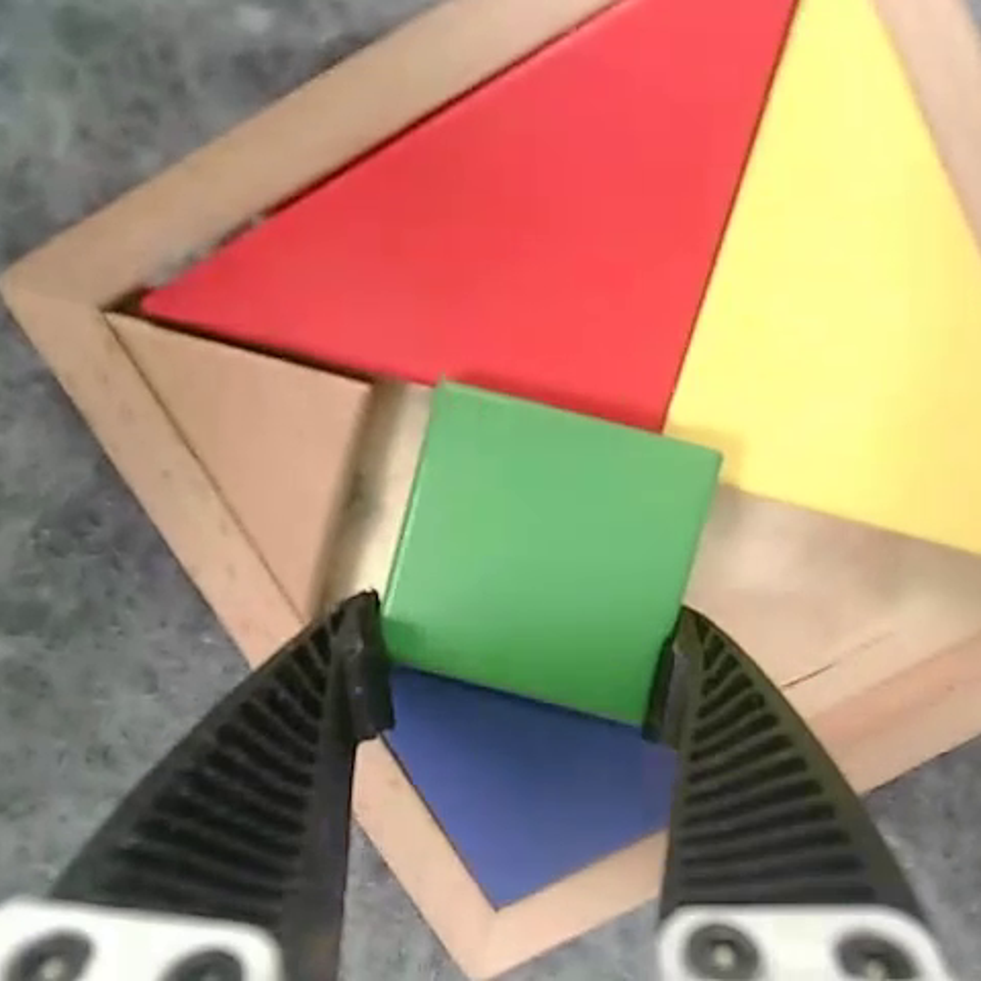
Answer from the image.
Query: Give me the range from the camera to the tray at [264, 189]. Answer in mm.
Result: 119 millimetres
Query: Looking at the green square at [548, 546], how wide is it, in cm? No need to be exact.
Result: 4 centimetres
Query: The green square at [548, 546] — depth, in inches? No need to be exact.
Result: 5 inches
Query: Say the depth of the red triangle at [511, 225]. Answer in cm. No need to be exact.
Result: 12 centimetres
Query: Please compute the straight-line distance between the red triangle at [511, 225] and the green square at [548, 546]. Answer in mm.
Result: 41 millimetres
